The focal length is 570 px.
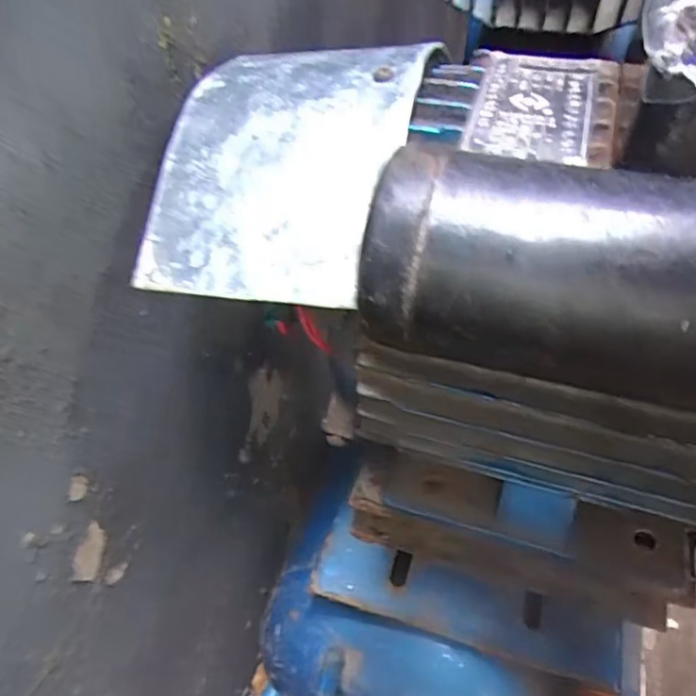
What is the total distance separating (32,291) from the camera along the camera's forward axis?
0.19m

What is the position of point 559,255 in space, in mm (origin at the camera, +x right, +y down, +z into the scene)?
(53, -23, 141)

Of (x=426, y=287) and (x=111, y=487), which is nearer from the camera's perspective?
(x=426, y=287)

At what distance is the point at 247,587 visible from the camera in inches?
20.37

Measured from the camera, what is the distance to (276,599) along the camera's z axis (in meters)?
0.38

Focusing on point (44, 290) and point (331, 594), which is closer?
point (44, 290)

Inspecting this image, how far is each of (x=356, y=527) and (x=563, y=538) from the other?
11.2 centimetres

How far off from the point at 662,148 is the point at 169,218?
16.1 cm

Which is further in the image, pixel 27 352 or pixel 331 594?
pixel 331 594

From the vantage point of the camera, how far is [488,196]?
143 mm

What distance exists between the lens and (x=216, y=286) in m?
0.20

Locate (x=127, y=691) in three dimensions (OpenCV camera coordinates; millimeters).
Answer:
(-126, 197, 325)

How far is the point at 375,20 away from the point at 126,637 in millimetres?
413

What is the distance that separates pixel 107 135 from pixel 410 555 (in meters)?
0.25

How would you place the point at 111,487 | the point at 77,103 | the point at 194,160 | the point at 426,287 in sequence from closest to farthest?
the point at 426,287 < the point at 77,103 < the point at 194,160 < the point at 111,487

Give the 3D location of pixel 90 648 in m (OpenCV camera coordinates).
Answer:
(-0.123, 0.143, 0.271)

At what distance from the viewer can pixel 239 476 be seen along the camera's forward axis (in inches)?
16.41

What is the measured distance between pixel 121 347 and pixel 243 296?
85 mm

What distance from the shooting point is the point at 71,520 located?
240 mm

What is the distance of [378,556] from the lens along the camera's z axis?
31.2cm

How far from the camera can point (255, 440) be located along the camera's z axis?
441 millimetres

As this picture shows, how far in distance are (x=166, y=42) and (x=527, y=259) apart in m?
0.18

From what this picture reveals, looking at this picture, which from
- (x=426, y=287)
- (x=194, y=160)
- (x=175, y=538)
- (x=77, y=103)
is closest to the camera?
(x=426, y=287)
